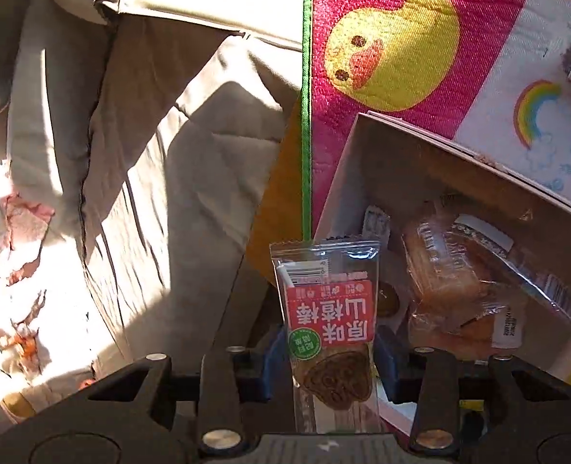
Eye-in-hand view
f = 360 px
1. is pixel (244, 237) nearer to camera compared to pixel (442, 36)
No.
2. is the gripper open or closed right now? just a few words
partly open, around a package
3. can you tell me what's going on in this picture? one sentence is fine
a black gripper is at a clear package with a red label, next to an open box of wrapped food on a colourful mat, with beige-grey fabric off to the left.
4. How far apart, point to point, are pixel (190, 190) and pixel (442, 36)?
53.8 centimeters.
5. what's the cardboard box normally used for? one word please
storage
6. Estimate how far pixel (32, 117) lies from the spot at pixel (130, 115) in the physical scene.
41.1 centimeters.
